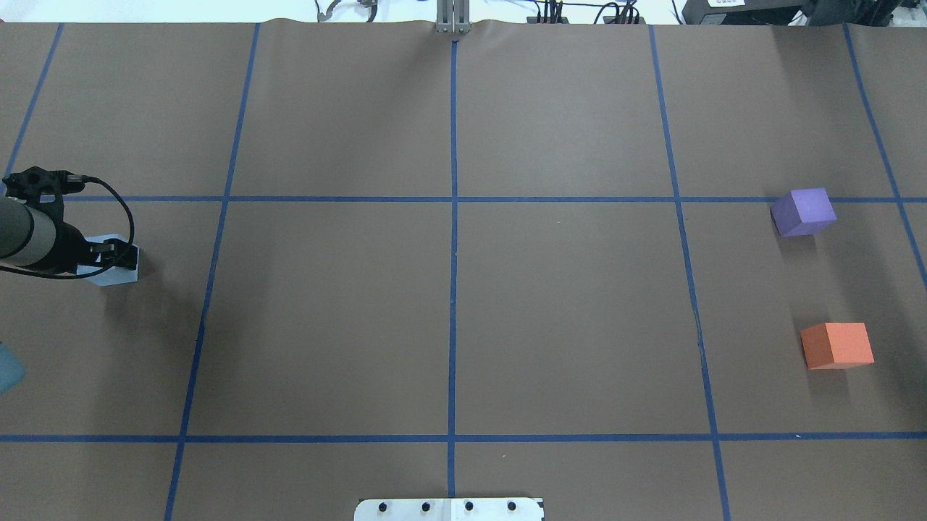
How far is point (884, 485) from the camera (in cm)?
74.6
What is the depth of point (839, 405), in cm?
78.7
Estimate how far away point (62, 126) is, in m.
0.937
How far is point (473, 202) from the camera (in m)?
0.901
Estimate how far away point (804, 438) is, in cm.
76.4
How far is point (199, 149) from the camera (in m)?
0.932
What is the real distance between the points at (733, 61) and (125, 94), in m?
1.196
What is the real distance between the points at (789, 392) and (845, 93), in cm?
61.9
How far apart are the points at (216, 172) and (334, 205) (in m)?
0.227
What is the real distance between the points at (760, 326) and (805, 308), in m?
0.083
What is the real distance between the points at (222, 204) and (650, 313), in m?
0.757
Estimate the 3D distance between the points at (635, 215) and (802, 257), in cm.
28.6
